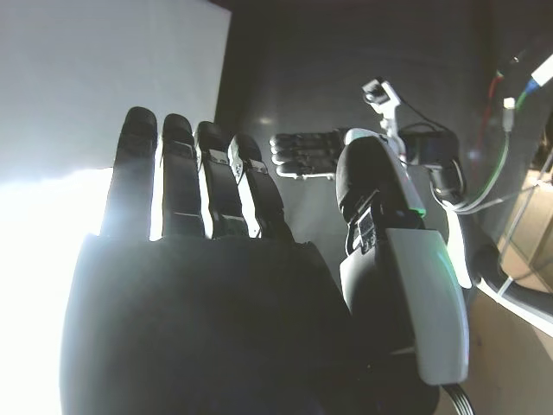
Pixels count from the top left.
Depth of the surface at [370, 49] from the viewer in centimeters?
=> 78.9
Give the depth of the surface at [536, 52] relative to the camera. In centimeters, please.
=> 79.5
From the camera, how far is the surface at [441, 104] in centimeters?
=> 82.5
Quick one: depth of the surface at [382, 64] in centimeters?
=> 79.9
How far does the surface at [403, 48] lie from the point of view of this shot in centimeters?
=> 78.9
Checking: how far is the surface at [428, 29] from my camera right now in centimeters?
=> 77.4
